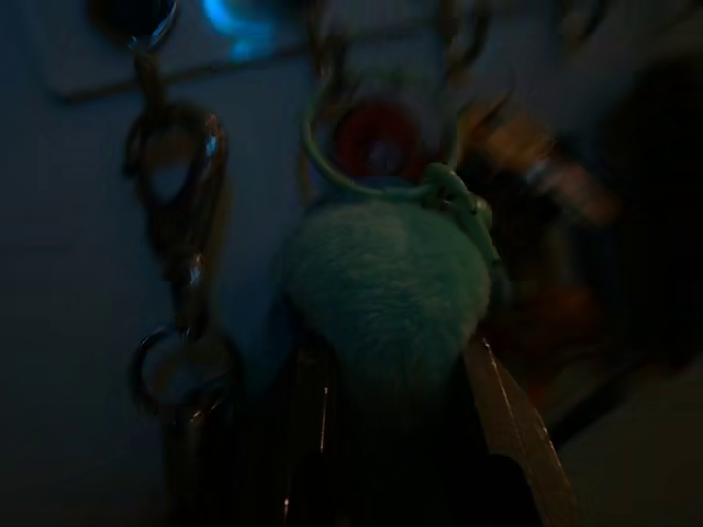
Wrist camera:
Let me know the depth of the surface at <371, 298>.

0.084 m

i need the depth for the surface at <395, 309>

0.083 m

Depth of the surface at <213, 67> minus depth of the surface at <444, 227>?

0.022 m

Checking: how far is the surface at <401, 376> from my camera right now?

0.081 m

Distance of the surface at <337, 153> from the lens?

0.129 m

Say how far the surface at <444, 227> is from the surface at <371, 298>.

0.024 m

